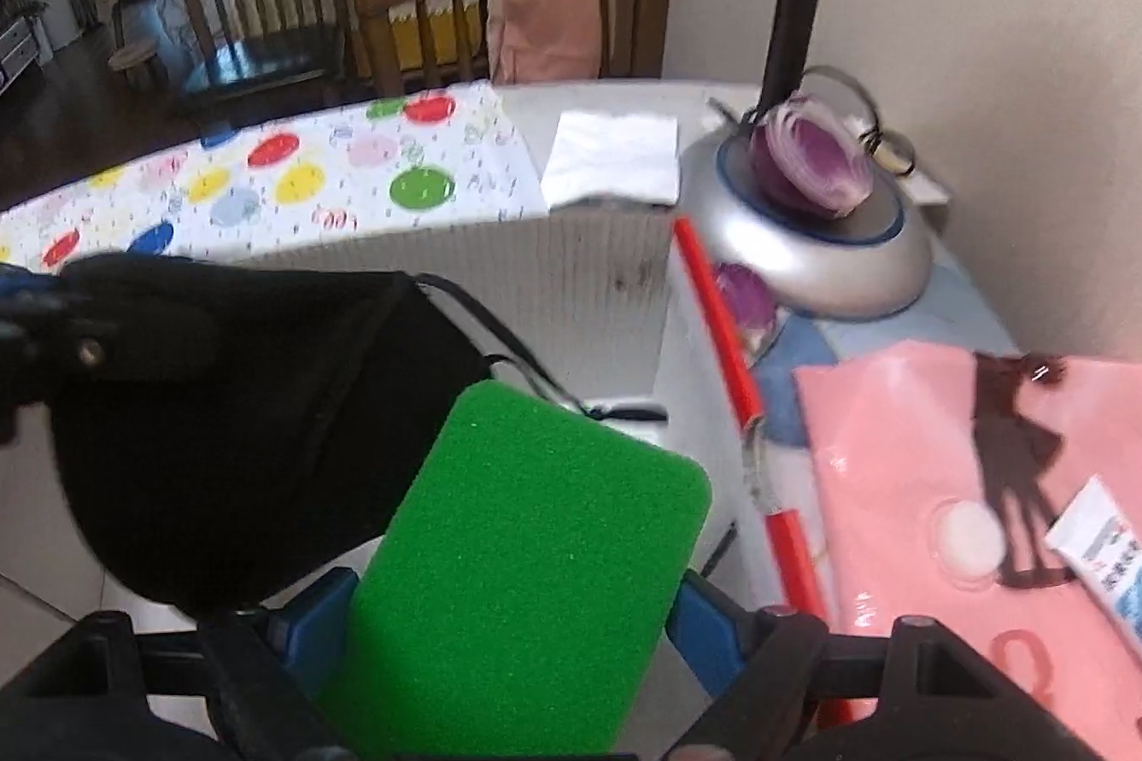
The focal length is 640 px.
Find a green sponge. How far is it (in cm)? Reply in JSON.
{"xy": [518, 590], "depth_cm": 13.2}
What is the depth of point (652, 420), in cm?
27.3
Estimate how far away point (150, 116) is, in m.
1.987
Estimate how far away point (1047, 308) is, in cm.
30.7
